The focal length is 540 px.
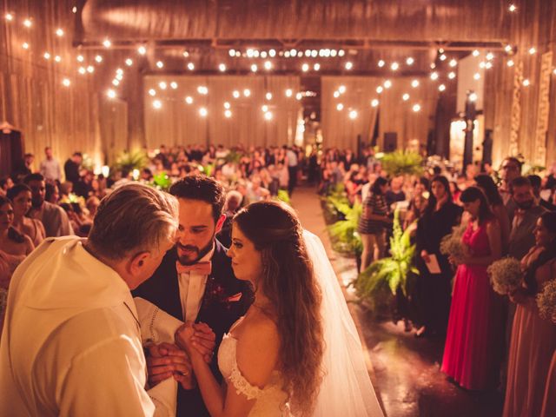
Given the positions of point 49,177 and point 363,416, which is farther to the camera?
point 49,177

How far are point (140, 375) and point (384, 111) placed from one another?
22.5m

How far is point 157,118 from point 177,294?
22.0 metres

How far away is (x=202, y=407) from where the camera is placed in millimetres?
2072

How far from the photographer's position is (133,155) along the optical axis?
17.7 m

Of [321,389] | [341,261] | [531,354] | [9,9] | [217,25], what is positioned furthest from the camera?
[217,25]

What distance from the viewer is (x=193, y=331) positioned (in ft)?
5.97

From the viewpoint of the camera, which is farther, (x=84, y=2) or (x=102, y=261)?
(x=84, y=2)

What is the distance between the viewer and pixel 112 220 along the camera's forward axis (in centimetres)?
147

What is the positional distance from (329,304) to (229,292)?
709 millimetres

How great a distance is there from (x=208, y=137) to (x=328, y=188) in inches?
351

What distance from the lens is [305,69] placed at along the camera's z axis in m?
19.9

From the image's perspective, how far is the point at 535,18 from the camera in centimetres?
1320

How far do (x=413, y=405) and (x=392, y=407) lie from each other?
186 mm

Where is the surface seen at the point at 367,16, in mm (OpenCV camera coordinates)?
(2405, -5124, 14492)

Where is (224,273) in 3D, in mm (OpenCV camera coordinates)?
(-224, 272, 2275)

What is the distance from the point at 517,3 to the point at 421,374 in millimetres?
12116

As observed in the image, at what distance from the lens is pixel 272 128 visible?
23172 mm

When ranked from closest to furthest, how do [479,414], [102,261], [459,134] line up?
[102,261] → [479,414] → [459,134]

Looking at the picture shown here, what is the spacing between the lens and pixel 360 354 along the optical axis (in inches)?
115

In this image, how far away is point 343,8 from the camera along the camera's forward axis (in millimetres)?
14406

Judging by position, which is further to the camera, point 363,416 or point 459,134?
point 459,134

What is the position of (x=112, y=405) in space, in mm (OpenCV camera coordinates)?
(-393, 467, 1287)
